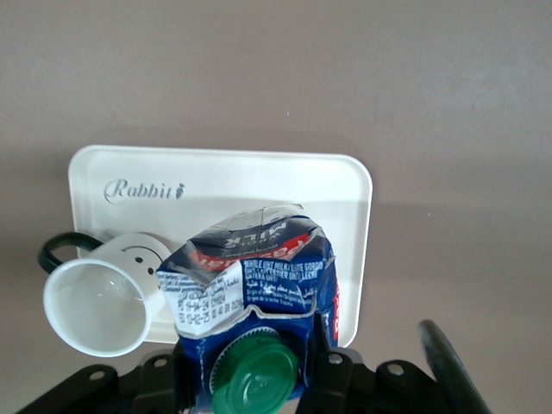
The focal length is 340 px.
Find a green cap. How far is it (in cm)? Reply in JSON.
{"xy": [255, 371], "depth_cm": 12.0}
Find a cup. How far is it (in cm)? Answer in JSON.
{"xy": [104, 297], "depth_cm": 33.2}
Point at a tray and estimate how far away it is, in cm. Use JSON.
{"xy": [167, 193], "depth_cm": 34.3}
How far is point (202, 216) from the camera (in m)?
0.35
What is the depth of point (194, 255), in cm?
13.4
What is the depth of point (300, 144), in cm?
32.8
